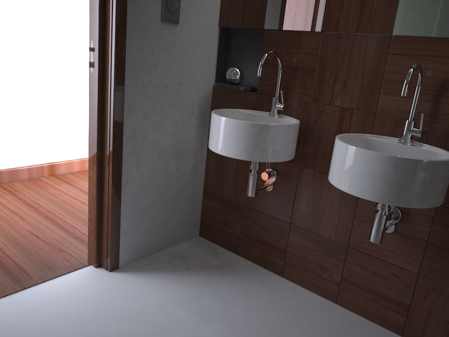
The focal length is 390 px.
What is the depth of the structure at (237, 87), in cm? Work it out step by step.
Edge pixels: (214, 84), (254, 89)
Physical size ≈ 22.2 cm
Size in pixels = √((254 − 214)² + (89 − 84)²) = 40 px
Distance from the camera = focal length × physical size / size in pixels = 390 × 22.2 / 40 = 216.4 cm
